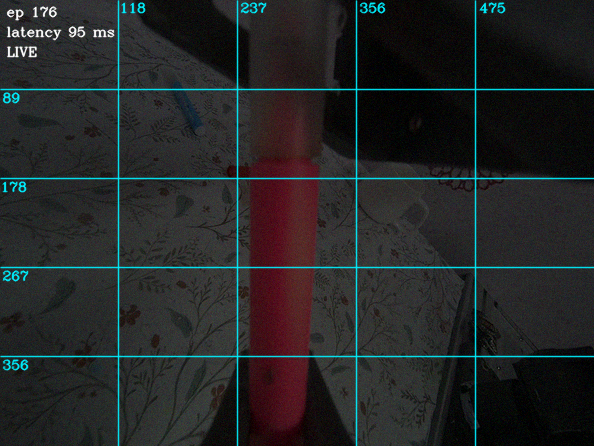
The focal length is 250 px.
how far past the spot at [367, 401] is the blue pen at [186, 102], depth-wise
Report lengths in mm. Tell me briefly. Roughly 80 millimeters farther from the camera.
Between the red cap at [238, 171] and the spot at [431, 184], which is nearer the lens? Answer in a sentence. The closer one is the red cap at [238, 171].
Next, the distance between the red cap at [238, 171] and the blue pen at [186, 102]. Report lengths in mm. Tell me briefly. approx 130 millimeters
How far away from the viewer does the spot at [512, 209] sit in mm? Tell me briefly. Roughly 520 millimeters from the viewpoint.
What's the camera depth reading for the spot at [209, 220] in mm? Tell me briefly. Depth: 286 millimeters.
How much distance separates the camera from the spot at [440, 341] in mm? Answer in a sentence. That's 405 millimeters.
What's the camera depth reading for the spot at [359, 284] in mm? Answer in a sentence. It's roughly 370 millimeters from the lens.
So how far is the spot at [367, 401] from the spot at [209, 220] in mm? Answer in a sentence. They're about 255 millimeters apart.
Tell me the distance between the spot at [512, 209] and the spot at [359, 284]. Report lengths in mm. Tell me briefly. Roughly 377 millimeters.
